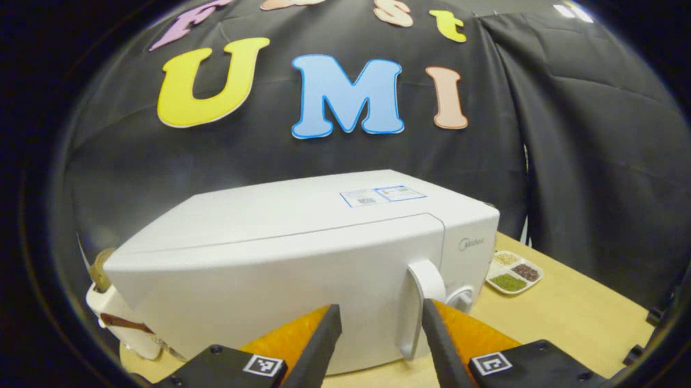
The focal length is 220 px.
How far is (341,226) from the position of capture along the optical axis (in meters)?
0.181

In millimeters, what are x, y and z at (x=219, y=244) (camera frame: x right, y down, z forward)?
(-108, 44, 159)

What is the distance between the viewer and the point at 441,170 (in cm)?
76.3

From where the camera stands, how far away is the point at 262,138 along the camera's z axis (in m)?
0.587

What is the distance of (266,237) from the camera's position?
0.169 metres

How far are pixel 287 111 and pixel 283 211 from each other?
1.603 ft

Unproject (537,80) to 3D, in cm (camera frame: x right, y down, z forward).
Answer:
(88.2, -68.2, 61.0)

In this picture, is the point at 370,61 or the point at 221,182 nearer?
the point at 221,182

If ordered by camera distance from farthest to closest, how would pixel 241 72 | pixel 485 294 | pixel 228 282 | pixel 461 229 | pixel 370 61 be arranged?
pixel 370 61
pixel 241 72
pixel 485 294
pixel 461 229
pixel 228 282

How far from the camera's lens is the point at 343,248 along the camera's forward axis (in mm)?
155

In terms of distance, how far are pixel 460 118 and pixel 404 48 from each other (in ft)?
1.319

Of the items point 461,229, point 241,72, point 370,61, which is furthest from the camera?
point 370,61

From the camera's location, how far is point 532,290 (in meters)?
0.311

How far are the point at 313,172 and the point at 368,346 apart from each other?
1.791 ft

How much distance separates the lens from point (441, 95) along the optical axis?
725 mm

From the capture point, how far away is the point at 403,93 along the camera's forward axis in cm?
69.1

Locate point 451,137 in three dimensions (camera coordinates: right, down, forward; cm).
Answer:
(40.0, -25.9, 75.7)

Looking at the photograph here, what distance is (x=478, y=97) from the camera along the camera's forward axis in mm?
762

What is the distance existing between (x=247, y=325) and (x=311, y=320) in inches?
3.63

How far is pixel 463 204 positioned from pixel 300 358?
218 millimetres

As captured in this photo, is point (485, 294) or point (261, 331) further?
point (485, 294)

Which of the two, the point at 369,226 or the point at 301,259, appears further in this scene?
the point at 369,226

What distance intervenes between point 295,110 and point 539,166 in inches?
38.73
